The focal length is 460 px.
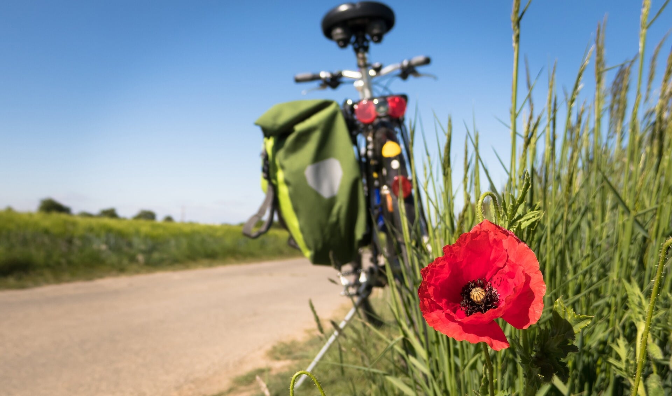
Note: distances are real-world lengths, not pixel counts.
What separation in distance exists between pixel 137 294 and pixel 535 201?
4922 mm

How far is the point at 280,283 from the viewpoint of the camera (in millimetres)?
6480

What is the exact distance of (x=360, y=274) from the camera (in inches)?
102

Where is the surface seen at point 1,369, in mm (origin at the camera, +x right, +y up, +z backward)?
(-1917, -985, -2625)

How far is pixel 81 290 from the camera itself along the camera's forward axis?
5301 millimetres

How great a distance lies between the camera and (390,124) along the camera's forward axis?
2.38 metres

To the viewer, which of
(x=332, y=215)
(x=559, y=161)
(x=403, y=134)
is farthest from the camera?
(x=332, y=215)

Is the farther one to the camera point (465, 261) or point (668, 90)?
point (668, 90)

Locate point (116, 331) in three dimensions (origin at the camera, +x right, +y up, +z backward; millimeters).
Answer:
(-1689, -1023, -3512)

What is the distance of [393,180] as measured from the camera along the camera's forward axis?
2.23 metres

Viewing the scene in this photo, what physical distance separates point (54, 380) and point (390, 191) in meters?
2.09

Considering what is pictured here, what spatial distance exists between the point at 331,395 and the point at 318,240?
0.67 metres

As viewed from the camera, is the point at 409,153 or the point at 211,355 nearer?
the point at 409,153

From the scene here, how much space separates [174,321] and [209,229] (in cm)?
1023

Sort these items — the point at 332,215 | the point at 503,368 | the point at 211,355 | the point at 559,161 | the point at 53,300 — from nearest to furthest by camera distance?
the point at 503,368
the point at 559,161
the point at 332,215
the point at 211,355
the point at 53,300

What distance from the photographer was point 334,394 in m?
1.89

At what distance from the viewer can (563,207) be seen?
1001mm

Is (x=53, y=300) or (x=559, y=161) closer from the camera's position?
(x=559, y=161)

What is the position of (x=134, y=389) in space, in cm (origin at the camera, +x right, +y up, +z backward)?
(-105, -99, -238)

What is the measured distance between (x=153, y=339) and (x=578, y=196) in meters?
3.09

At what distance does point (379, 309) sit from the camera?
11.5 feet

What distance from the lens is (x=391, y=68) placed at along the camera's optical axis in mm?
3074

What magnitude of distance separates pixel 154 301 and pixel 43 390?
2.45 m
